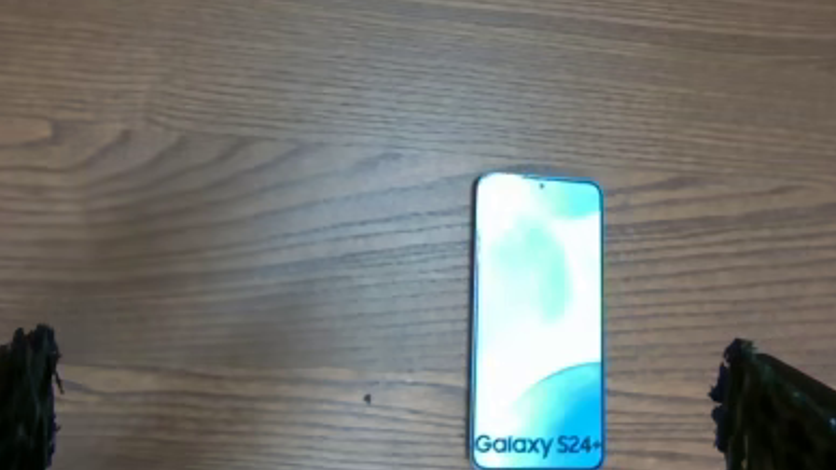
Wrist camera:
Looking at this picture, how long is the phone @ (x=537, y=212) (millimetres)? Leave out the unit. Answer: 155
